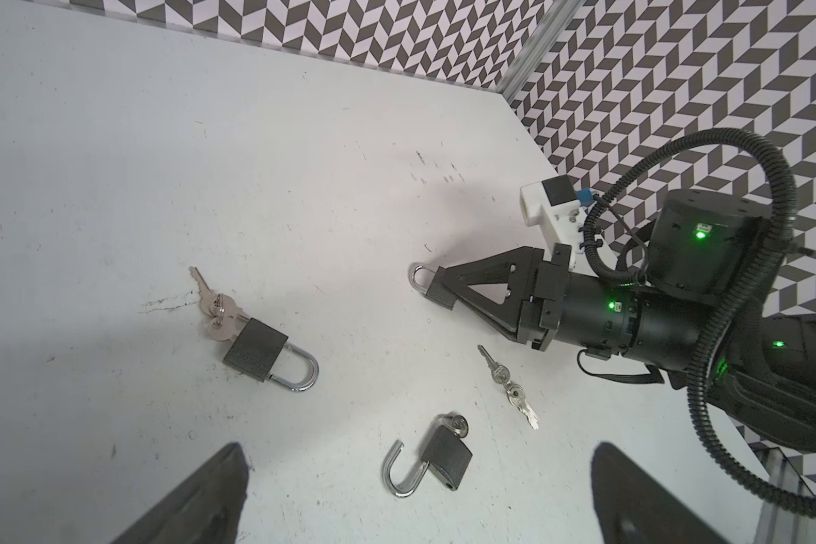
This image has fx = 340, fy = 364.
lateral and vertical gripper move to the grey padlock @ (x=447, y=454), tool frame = Right 3 cm, down 14 cm.
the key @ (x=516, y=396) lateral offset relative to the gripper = Right 10 cm.
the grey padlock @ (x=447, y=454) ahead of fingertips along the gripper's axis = 11 cm.
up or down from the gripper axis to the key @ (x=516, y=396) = Down.
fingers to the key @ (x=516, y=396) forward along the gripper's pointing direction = 18 cm.
